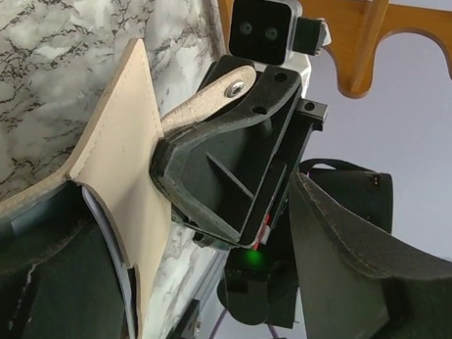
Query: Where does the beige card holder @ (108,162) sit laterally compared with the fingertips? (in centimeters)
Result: Left: 2.9 cm.
